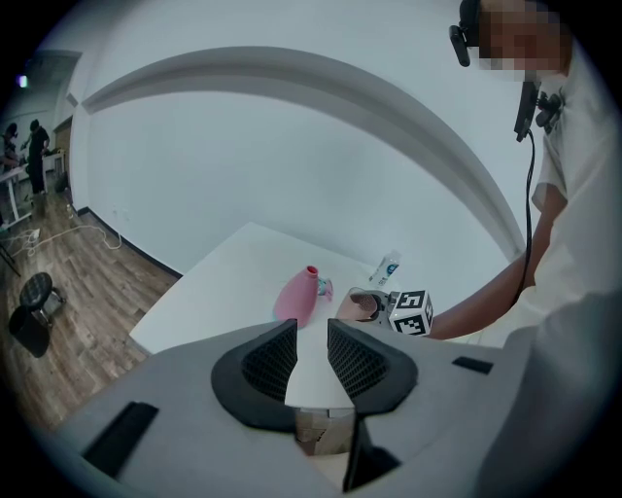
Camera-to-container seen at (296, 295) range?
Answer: 266 millimeters
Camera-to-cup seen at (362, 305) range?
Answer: 326 millimeters
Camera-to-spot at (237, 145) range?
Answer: 559 millimeters
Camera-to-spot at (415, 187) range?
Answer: 592 millimeters
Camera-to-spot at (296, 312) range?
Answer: 276 millimeters
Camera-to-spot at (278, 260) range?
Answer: 499 millimeters
